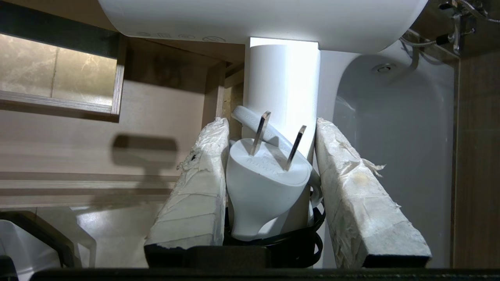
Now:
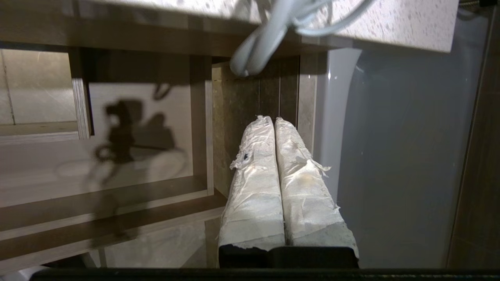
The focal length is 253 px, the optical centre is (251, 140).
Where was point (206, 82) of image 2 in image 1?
[220, 87]
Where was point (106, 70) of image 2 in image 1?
[140, 72]
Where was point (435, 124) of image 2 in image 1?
[422, 155]
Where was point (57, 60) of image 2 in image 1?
[96, 71]
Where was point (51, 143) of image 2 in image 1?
[82, 123]
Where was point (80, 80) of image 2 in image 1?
[123, 67]
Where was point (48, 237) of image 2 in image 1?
[65, 191]
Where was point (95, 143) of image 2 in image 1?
[118, 130]
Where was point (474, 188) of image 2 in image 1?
[468, 222]
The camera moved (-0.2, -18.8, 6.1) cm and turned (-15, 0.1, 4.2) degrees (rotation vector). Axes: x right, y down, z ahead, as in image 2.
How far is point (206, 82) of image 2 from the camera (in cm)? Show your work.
Same point in image 1: (220, 87)
Lens distortion: small
Without the rotation = (220, 87) rotated by (15, -0.1, -4.2) degrees = (210, 15)
Disparity in y = 15 - 82 = -67 px
Pixels from centre = 15 - 140 = -125 px
Depth = (focal length * move down - pixels from centre * move ahead) / disparity = (253 * (-18.8) - (-125) * 6.1) / (-67) = (-4756.4 - (-762.5)) / (-67) = -3993.9 / (-67) = 59.6 cm
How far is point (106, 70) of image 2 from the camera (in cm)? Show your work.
Same point in image 1: (140, 72)
Lens distortion: small
Without the rotation = (140, 72) rotated by (15, -0.1, -4.2) degrees = (119, 3)
Disparity in y = 3 - 70 = -67 px
Pixels from centre = 3 - 140 = -137 px
Depth = (focal length * move down - pixels from centre * move ahead) / disparity = (253 * (-18.8) - (-137) * 6.1) / (-67) = (-4756.4 - (-835.7)) / (-67) = -3920.7 / (-67) = 58.5 cm
